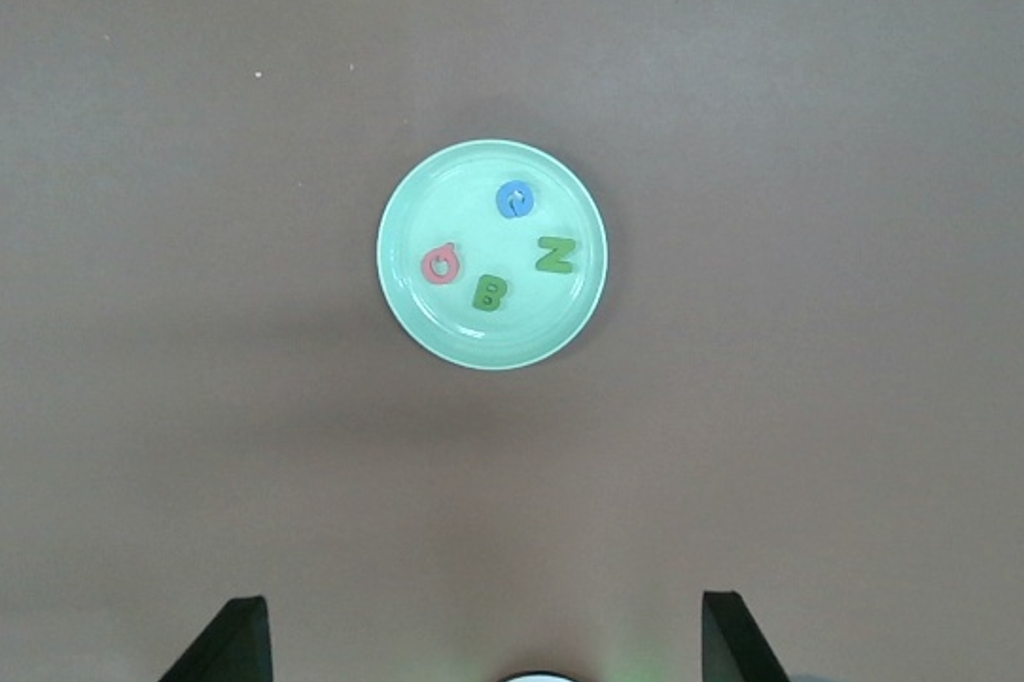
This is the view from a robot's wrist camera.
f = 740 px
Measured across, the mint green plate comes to 8 in.
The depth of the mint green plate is 25 in.
